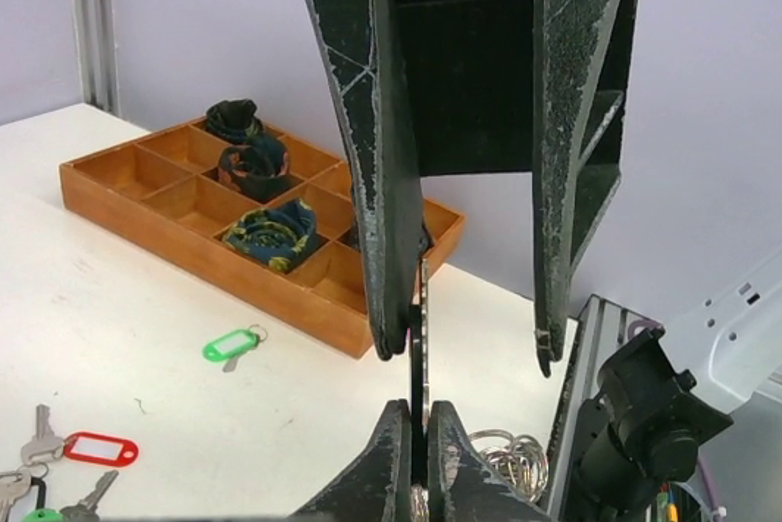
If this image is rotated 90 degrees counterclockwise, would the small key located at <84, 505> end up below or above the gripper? below
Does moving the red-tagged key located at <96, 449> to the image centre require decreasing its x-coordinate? no
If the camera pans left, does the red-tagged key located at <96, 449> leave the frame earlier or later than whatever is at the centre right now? later
